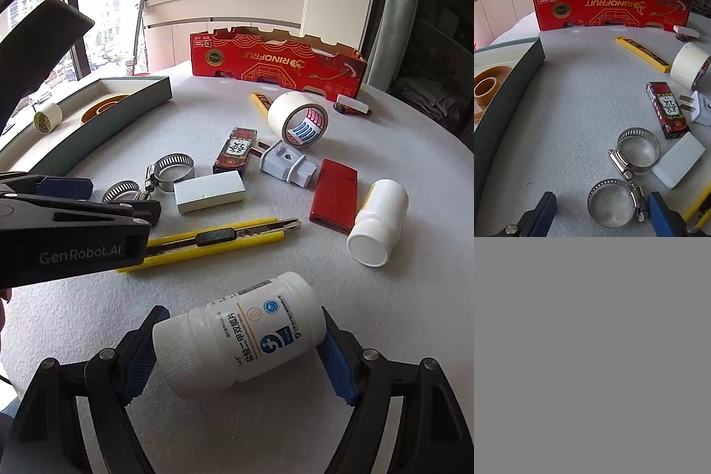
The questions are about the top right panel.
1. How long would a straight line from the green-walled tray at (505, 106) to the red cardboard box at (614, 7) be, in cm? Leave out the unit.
25.2
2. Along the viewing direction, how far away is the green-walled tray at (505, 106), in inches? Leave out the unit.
6.0
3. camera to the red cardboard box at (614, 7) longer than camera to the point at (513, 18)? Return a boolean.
False
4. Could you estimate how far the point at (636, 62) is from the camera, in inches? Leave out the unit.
8.4
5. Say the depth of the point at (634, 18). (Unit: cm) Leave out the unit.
28.2
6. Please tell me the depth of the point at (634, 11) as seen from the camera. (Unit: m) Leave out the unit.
0.269
